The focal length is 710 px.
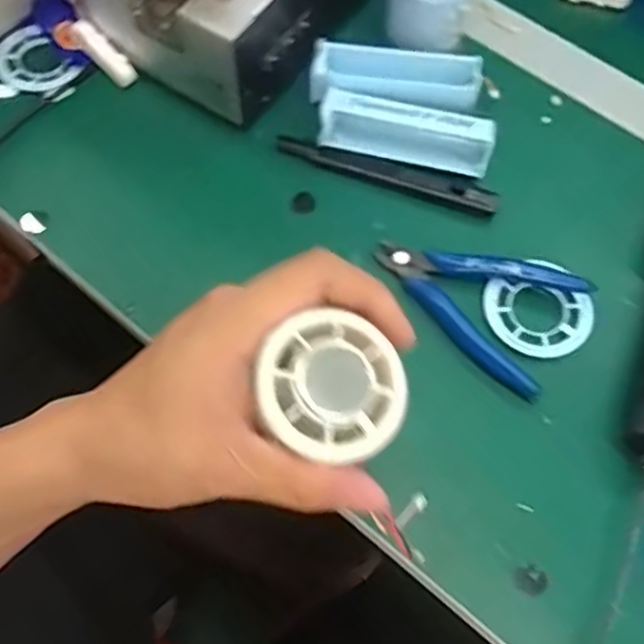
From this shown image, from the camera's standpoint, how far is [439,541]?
36.1cm

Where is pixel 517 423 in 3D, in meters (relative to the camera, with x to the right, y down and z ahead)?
(0.103, 0.054, 0.381)

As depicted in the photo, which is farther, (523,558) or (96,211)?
(96,211)

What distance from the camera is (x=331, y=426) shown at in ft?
0.87

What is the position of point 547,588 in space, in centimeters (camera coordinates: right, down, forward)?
(10.7, 12.6, 34.5)

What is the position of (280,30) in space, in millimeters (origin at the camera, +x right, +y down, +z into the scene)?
(-24, -171, 410)

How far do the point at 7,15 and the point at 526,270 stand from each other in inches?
14.26

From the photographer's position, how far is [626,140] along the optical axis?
457 mm

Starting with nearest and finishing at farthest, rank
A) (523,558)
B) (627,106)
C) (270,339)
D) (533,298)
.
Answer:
(270,339) → (523,558) → (533,298) → (627,106)

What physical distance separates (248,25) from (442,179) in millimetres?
145

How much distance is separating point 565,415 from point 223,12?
28.5 centimetres

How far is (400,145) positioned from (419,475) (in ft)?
0.64

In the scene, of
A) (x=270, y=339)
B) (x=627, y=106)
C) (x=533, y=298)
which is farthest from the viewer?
(x=627, y=106)

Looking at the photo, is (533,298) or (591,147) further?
(591,147)

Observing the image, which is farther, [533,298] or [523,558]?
[533,298]

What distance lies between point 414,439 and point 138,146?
26.6cm

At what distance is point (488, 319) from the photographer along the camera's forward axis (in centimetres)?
39.9

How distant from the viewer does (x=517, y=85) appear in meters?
0.46

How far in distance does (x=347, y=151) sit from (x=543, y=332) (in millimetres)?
158

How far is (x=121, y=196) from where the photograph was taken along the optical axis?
484 millimetres

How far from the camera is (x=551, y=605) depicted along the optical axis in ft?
1.12

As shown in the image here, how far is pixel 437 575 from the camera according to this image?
13.98 inches

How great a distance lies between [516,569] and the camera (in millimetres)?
351
